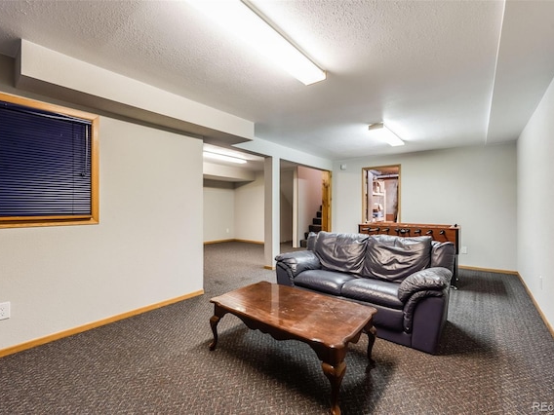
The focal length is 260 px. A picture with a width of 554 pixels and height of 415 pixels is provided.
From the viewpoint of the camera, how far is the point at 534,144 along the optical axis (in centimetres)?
306

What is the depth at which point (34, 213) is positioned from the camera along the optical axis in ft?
7.67

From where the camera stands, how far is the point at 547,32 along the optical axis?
5.37 feet

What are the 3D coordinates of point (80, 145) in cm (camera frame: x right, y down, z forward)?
(-189, -60, 259)

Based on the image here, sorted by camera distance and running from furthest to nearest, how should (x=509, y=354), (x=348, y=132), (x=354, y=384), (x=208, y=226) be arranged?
1. (x=208, y=226)
2. (x=348, y=132)
3. (x=509, y=354)
4. (x=354, y=384)

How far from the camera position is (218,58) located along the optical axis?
2.17 meters

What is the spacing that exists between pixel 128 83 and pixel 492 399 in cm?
372

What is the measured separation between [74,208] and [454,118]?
4563 millimetres

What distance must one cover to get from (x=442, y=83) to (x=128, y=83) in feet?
9.88

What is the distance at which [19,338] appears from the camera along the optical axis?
2.26 m

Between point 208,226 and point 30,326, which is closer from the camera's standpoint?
point 30,326

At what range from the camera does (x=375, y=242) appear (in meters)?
3.07

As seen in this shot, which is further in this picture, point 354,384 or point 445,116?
point 445,116

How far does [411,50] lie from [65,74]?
2755mm

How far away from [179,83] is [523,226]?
5009 mm

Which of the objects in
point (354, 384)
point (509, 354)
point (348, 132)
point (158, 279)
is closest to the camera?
point (354, 384)

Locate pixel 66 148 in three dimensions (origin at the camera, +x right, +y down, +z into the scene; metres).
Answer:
(-1.96, -0.55, 2.51)

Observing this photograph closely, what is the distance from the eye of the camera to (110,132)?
2.77 metres

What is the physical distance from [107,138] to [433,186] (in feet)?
18.6

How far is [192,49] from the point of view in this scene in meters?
2.05

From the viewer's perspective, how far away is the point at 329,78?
2486 millimetres

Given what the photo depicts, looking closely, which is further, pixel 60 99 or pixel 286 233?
pixel 286 233

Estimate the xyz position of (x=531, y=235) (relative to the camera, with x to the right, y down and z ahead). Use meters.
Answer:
(3.22, 0.35, 3.25)
